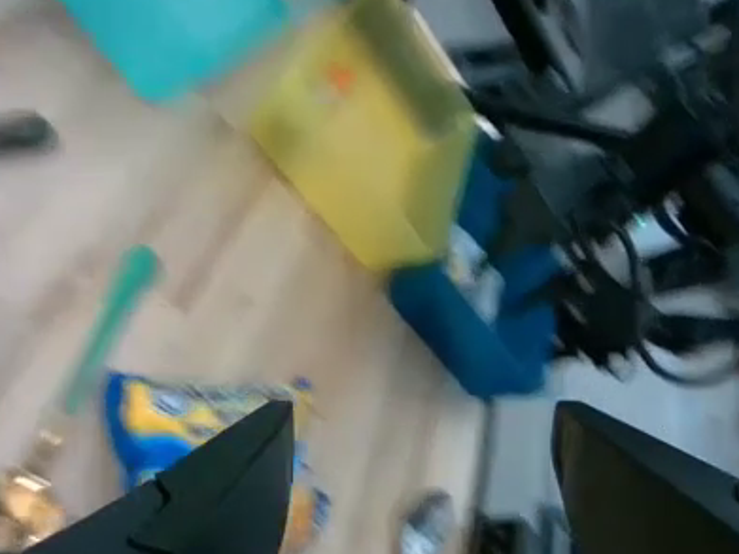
If the next step is backing off from the green handle, which way, right or left in the camera image, should the gripper head? Right
Splitting the photo into two halves along a vertical line through the gripper, is the green handle found in the left or right part? Left
